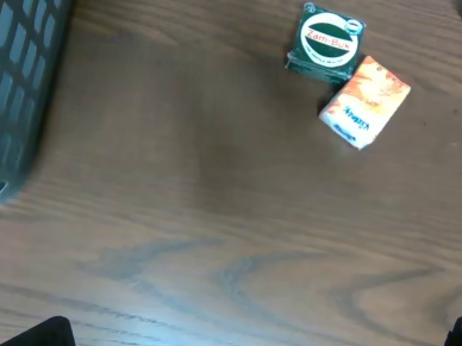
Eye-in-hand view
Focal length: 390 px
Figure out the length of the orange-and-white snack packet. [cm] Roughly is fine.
8 cm
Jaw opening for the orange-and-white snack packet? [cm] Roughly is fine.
5 cm
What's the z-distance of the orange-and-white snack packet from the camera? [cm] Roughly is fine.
35 cm
